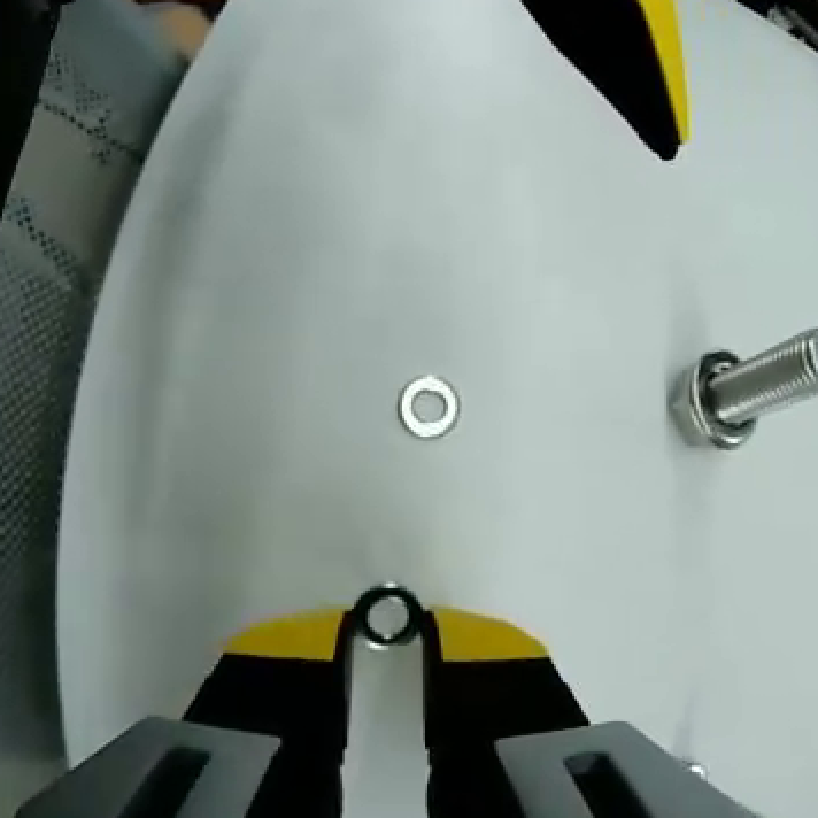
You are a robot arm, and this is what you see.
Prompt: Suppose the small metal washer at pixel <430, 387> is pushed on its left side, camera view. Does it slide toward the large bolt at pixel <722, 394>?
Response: Yes

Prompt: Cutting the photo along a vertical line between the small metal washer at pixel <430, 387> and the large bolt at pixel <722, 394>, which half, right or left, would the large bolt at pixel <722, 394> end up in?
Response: Right

